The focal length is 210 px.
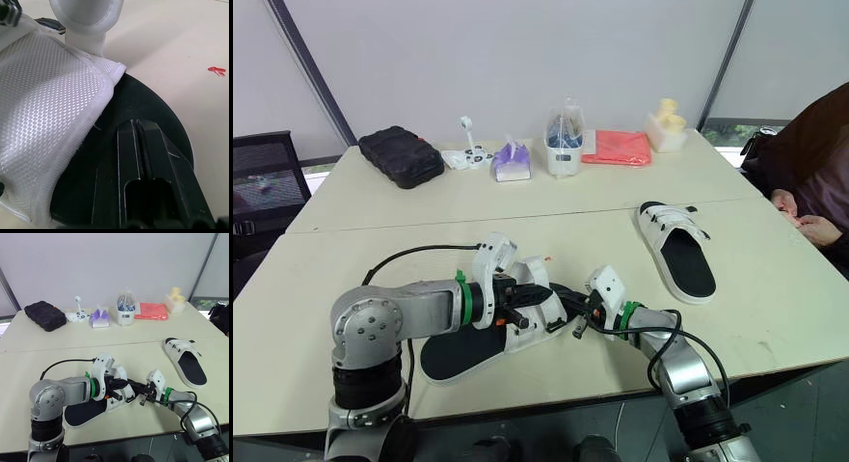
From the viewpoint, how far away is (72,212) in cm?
8.1

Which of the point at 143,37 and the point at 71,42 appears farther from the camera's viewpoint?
the point at 143,37

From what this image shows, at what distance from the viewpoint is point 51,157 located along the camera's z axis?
2.90 inches

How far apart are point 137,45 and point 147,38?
0.015 meters

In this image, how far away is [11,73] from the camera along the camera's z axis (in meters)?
0.087

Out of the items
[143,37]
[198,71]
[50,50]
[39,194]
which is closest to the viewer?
[39,194]

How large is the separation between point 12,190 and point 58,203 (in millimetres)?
19

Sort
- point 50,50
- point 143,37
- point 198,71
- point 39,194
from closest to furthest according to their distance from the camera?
1. point 39,194
2. point 50,50
3. point 198,71
4. point 143,37

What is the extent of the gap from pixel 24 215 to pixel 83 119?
0.042 meters

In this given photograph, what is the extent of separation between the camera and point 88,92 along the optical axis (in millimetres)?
90

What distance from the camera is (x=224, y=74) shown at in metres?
0.154

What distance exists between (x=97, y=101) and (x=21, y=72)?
3.4 centimetres

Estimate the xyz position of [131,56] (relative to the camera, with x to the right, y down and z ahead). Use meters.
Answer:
(0.015, -0.050, 0.181)

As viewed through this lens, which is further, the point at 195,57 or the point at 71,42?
the point at 195,57

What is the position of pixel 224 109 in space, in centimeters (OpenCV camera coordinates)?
(7.0, -0.3, 13.1)

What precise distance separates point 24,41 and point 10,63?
0.052 feet

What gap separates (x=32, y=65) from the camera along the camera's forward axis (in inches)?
3.65

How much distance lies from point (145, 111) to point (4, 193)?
0.074 m

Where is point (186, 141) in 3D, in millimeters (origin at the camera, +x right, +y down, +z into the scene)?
(37, 14, 106)

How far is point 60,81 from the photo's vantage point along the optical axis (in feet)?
0.301

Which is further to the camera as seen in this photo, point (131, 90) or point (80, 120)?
point (131, 90)

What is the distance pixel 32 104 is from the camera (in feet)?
0.266

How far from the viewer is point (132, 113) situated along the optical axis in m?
0.111
